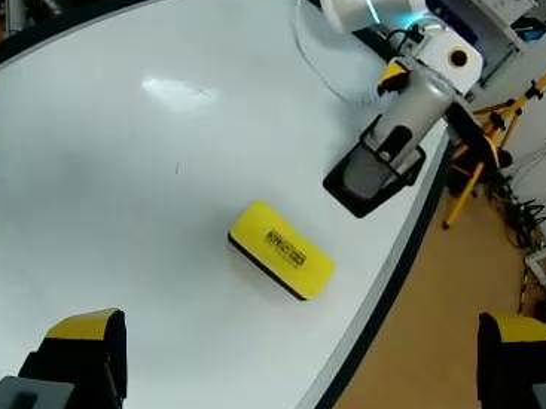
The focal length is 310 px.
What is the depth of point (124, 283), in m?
0.245
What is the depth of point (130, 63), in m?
0.367
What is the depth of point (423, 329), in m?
1.289
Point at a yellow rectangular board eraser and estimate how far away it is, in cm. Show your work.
Position in the image: (299, 266)
Edges: (242, 217), (323, 288)
Apparent size = √((323 − 242)² + (288 − 217)²) = 108 px
Physical size ≈ 10.9 cm
Distance from the camera = focal length × physical size ÷ apparent size = 310 × 10.9 ÷ 108 = 31.3 cm
